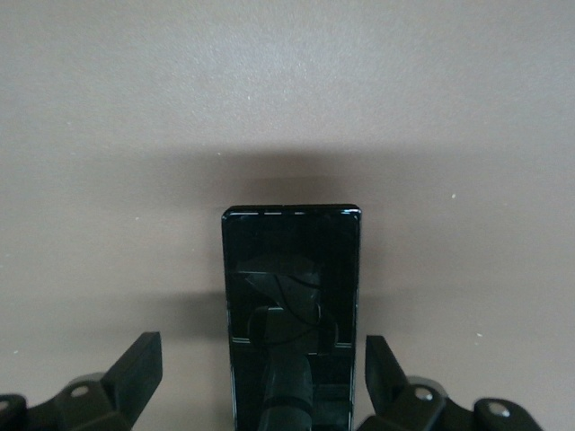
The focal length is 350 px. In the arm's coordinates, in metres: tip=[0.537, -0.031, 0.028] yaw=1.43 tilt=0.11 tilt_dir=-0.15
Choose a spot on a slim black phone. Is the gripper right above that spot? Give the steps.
Slim black phone: at (290, 255)
Going straight down, the gripper lands at: (268, 320)
Gap right in the image ≈ 0.012 m
Gap up in the image ≈ 0.036 m
Image right, in the arm's axes = (cos(yaw), sin(yaw)) = (cos(1.43), sin(1.43)) = (0.140, 0.990)
Image up, in the arm's axes = (-sin(yaw), cos(yaw)) = (-0.990, 0.140)
Move = gap right · image right + gap up · image up = 0.012 · (0.140, 0.990) + 0.036 · (-0.990, 0.140) = (-0.034, 0.017) m
Goal = tip + move = (0.537, -0.031) + (-0.034, 0.017) = (0.503, -0.014) m
Distance to move = √((-0.034)² + 0.017²) = 0.038 m
Lined up (within 0.02 m)? 0.038 ≥ 0.02, so no
